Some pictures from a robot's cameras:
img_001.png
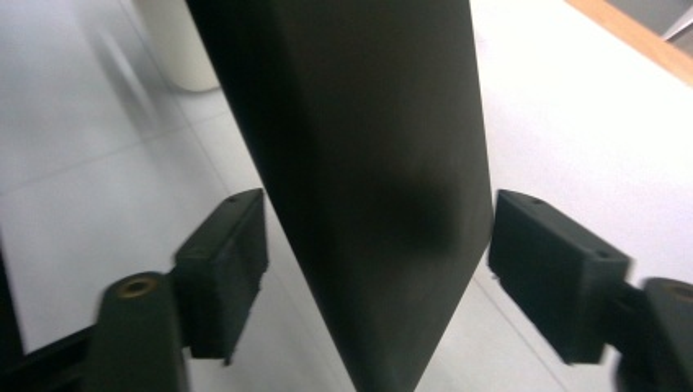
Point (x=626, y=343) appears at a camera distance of 0.06 m.
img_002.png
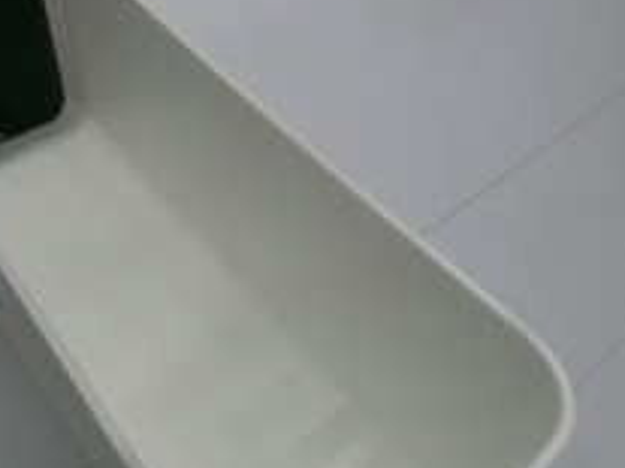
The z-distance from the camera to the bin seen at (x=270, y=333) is 0.26 m.
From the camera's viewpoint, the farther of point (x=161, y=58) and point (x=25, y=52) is point (x=25, y=52).
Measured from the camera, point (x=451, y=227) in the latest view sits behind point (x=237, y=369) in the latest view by 0.07 m.
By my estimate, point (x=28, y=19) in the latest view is 0.28 m from the camera.
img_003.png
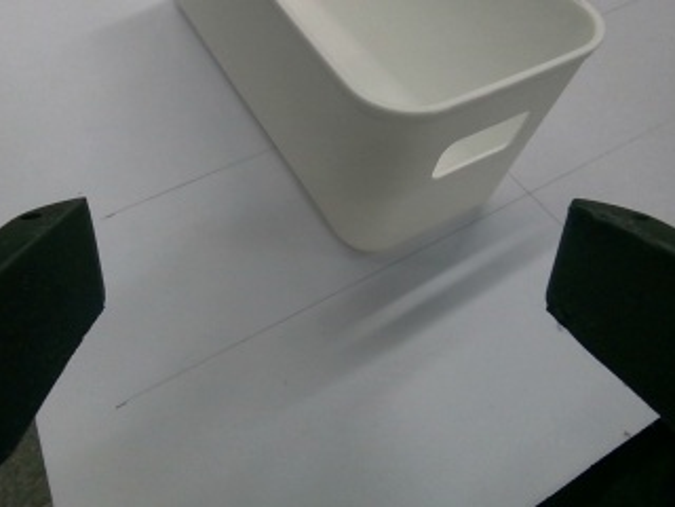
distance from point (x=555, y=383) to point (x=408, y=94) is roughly 0.17 m
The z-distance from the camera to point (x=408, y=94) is 0.27 m.
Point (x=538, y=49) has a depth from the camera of 0.19 m.
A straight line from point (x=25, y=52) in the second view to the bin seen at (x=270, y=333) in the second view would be 0.17 m long.
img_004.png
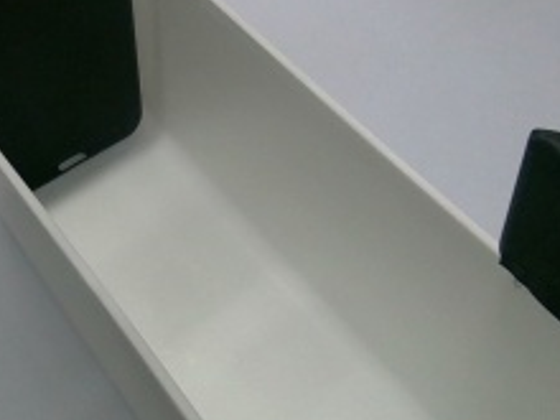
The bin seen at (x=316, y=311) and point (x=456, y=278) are 0.07 m apart.
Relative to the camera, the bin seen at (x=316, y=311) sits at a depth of 0.23 m.
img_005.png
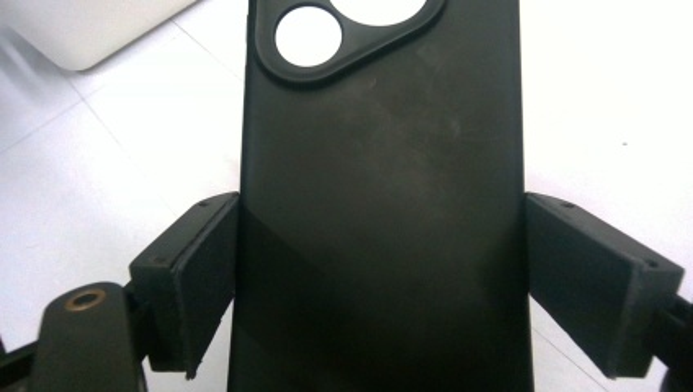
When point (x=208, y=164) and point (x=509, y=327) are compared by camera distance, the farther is point (x=208, y=164).
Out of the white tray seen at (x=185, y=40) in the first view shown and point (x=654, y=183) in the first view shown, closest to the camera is the white tray seen at (x=185, y=40) in the first view shown.
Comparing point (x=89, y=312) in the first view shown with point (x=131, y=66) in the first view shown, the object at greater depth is point (x=131, y=66) in the first view shown.
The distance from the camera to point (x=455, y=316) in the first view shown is 0.19 m.
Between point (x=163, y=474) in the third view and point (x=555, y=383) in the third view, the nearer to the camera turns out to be point (x=163, y=474) in the third view.
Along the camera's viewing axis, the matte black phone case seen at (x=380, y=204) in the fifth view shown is 0.08 m out.
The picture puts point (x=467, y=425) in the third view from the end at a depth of 0.19 m.
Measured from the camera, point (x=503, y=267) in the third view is 0.22 m away.
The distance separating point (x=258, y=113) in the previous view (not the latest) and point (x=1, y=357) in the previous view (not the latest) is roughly 0.14 m.
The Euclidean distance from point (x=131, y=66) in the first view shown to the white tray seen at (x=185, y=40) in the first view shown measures 0.07 m.
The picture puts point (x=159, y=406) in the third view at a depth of 0.18 m.
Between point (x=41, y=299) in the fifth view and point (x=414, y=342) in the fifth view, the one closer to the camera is point (x=414, y=342) in the fifth view.
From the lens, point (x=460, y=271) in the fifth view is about 0.08 m away.
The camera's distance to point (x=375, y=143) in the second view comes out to 0.35 m.
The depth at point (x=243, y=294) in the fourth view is 0.23 m.
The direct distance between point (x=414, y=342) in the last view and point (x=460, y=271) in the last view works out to 0.02 m.
